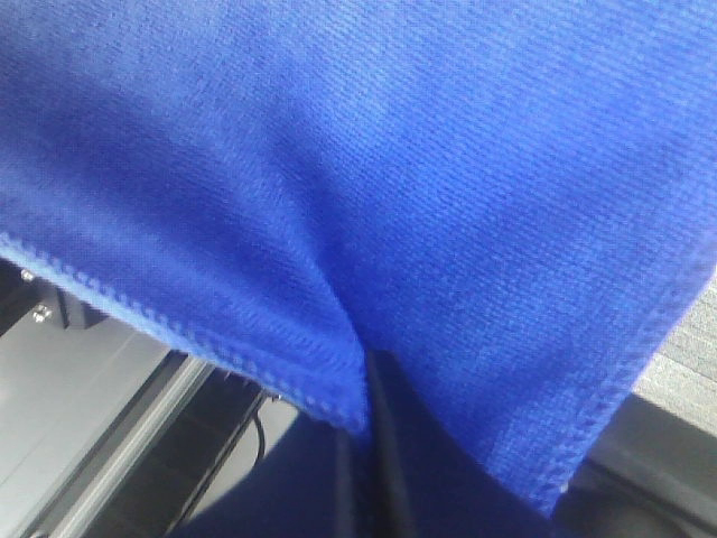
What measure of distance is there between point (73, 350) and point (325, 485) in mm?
371

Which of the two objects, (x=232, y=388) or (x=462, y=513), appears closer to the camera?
(x=462, y=513)

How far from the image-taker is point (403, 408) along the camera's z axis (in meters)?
0.092

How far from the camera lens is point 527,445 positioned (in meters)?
0.106

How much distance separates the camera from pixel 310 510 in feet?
0.212

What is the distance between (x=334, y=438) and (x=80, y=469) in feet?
1.145

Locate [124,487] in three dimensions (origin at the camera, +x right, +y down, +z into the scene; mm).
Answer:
(-137, 139, 332)

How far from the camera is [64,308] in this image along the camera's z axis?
0.958 feet

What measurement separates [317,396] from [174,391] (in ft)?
1.137

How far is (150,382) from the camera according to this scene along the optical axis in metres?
0.408

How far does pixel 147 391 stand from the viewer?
40.6 centimetres

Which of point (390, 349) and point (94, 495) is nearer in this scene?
point (390, 349)

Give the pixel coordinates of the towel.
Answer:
[391, 146]

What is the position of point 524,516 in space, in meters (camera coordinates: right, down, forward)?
(0.019, 0.030, 0.064)

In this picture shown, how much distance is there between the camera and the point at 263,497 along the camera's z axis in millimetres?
68

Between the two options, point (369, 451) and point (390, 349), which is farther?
point (390, 349)

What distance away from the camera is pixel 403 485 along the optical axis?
71mm

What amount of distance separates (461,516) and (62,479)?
0.370 m
